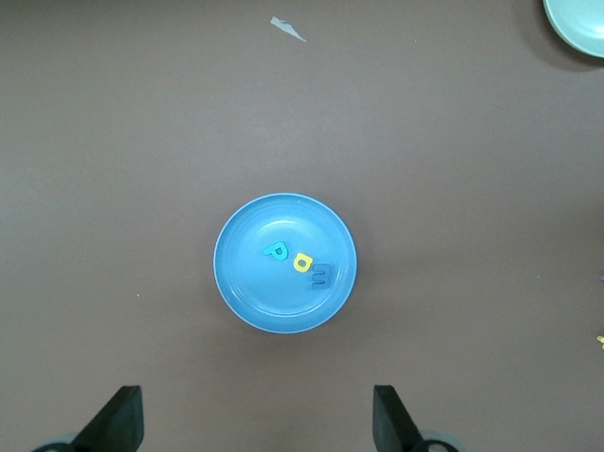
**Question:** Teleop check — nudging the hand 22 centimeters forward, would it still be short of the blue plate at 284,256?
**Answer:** yes

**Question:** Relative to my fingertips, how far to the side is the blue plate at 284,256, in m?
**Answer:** right: 0.010 meters

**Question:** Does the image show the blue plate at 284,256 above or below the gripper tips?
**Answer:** above

